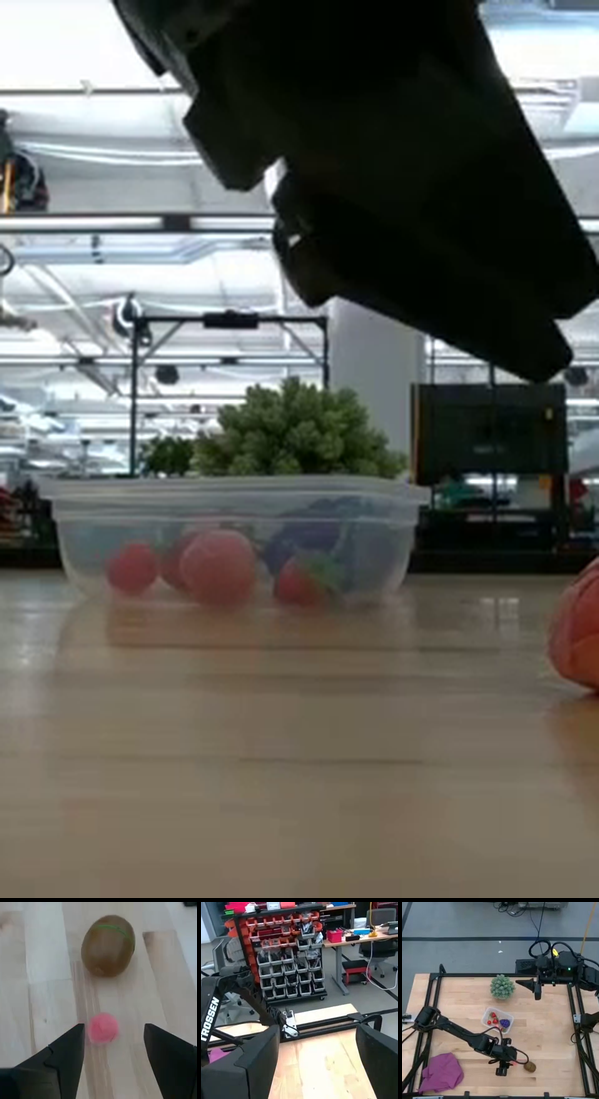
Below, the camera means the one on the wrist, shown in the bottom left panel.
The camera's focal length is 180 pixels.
the pink berry at (103, 1028) lateral offset from jaws: left by 7 millimetres
the pink berry at (103, 1028) ahead of fingertips along the tool axis: 41 millimetres
